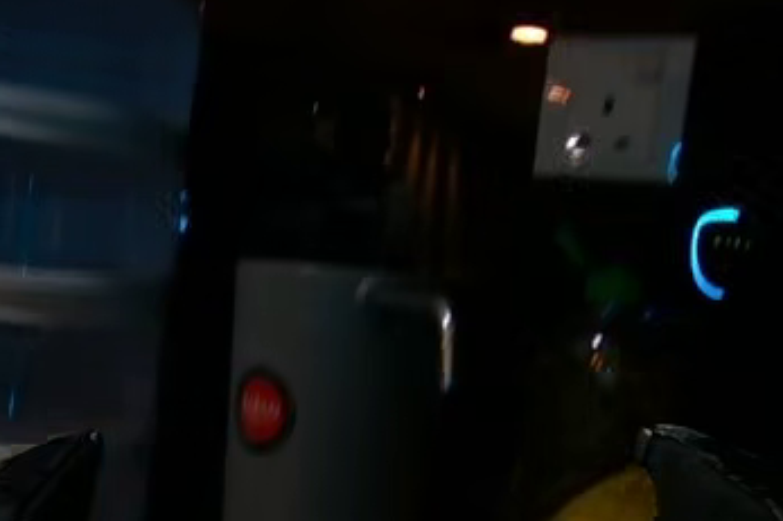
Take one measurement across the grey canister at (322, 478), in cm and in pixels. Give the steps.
Actual size ~ 11.2 cm
Opposite edges: (227, 473), (422, 485)
Size in the image = sqrt((422 - 227)**2 + (485 - 473)**2) = 195 px
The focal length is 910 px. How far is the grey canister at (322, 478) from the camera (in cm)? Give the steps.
Distance = focal length * actual size / size in the image = 910 * 11.2 / 195 = 52.3 cm
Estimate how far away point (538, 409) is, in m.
0.504
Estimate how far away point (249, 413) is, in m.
0.509
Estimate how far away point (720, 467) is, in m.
0.092
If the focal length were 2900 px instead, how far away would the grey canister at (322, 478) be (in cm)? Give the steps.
Distance = focal length * actual size / size in the image = 2900 * 11.2 / 195 = 166.6 cm
